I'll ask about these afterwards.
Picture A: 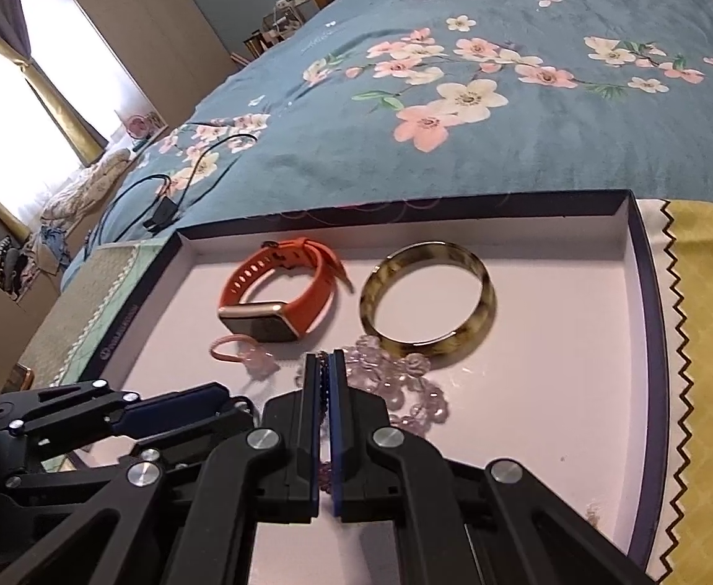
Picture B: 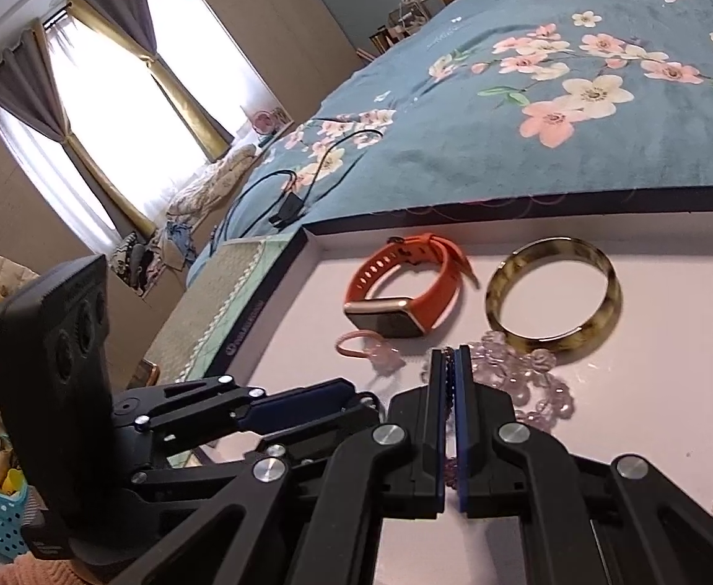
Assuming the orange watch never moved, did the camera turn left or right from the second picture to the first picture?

Right

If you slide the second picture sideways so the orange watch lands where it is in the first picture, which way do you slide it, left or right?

Left

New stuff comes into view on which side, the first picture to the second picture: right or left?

Left

